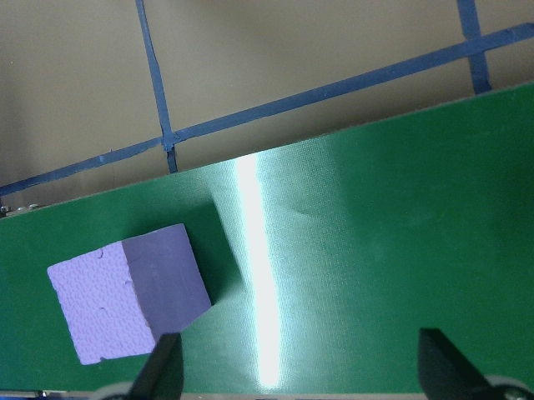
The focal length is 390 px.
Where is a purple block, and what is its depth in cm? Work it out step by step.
Location: (125, 292)
Edge pixels: (66, 321), (199, 273)
Span in pixels = sqrt((199 - 66)**2 + (321 - 273)**2) = 141 px
Real span ~ 8.4 cm
Depth = focal length * real span / span in pixels = 390 * 8.4 / 141 = 23.2 cm
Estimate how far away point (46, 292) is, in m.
0.308
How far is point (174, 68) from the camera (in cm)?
32.7
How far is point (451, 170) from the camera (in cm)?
19.5
